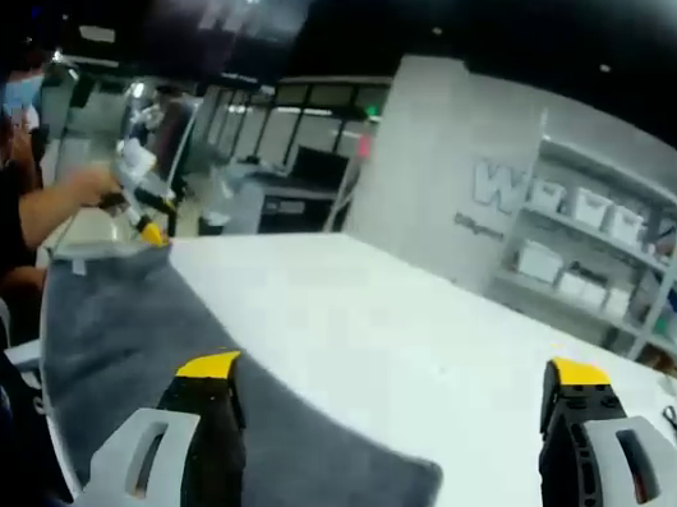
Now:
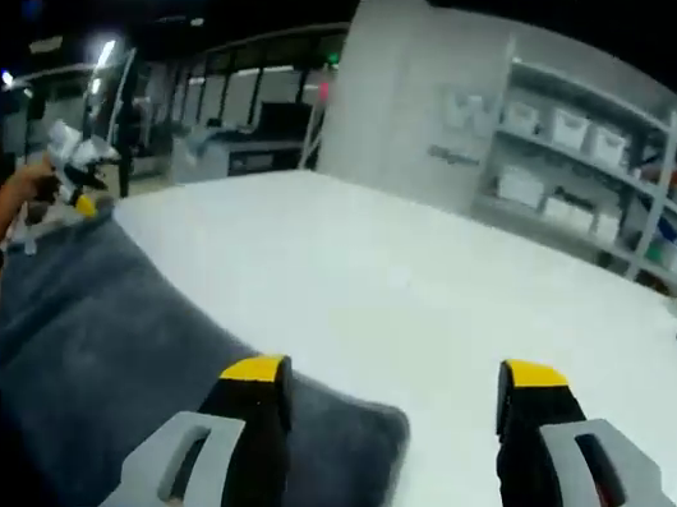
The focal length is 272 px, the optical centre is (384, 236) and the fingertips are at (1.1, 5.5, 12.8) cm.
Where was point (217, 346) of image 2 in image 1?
[294, 409]
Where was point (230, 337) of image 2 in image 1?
[299, 399]
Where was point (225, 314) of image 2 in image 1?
[287, 374]
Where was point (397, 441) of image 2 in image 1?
[428, 492]
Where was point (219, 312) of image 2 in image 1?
[279, 370]
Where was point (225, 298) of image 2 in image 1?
[279, 355]
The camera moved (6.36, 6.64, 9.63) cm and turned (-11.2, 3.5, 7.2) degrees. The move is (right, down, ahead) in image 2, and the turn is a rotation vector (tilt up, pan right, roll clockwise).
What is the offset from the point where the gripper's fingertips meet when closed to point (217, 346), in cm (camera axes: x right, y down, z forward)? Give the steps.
Same point in image 1: (294, 409)
Lens distortion: too large to triangulate
Depth ~ 20.8 cm
Right of the camera ~ -15.9 cm
Down from the camera ~ 10.5 cm
From the fingertips = (right, down, depth) - fingertips = (-15.9, 10.5, 20.8) - (1.1, 5.5, 12.8) = (-17.0, 5.0, 8.0) cm
Between the fingers? no
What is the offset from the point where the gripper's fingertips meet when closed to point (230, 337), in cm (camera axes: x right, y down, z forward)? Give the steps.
Same point in image 1: (299, 399)
Lens distortion: too large to triangulate
Depth ~ 22.4 cm
Right of the camera ~ -15.2 cm
Down from the camera ~ 10.0 cm
From the fingertips = (right, down, depth) - fingertips = (-15.2, 10.0, 22.4) - (1.1, 5.5, 12.8) = (-16.3, 4.5, 9.6) cm
Between the fingers? no
